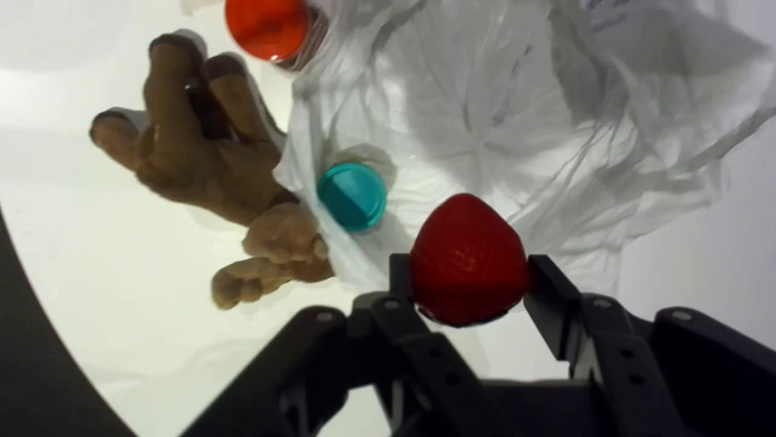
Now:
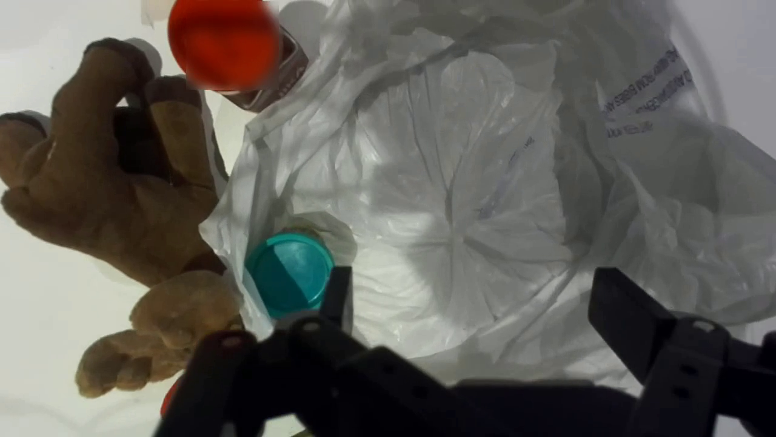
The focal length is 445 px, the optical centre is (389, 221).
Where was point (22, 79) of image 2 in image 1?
[103, 82]
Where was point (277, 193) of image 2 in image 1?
[326, 134]
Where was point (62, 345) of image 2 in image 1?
[183, 288]
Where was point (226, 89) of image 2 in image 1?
[280, 57]
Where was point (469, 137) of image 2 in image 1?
[474, 55]
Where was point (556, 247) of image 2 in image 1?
[565, 136]
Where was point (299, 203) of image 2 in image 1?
[342, 140]
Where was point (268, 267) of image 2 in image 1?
[332, 193]
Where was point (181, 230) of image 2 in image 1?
[259, 177]
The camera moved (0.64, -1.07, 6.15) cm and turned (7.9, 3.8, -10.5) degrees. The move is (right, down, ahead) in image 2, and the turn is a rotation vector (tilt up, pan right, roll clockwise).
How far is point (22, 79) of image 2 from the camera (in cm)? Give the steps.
Same point in image 1: (103, 82)
Lens distortion: small
With the camera's turn undone = (103, 82) rotated by (-7.9, -3.8, 10.5) degrees = (98, 90)
Disparity in x = 98 - 22 = 76 px
Pixels from centre = 98 - 389 = -291 px
Depth = (focal length · move right - pixels from centre · move ahead) / disparity = (445 · 0.64 - (-291) · 6.15) / 76 = (284.8 - (-1789.65)) / 76 = 2074.45 / 76 = 27.3 cm
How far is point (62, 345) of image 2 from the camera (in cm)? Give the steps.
Same point in image 1: (183, 288)
Lens distortion: small
With the camera's turn undone = (183, 288) rotated by (-7.9, -3.8, 10.5) degrees = (125, 311)
Disparity in x = 125 - 62 = 63 px
Pixels from centre = 125 - 389 = -264 px
Depth = (focal length · move right - pixels from centre · move ahead) / disparity = (445 · 0.64 - (-264) · 6.15) / 63 = (284.8 - (-1623.6)) / 63 = 1908.4 / 63 = 30.3 cm
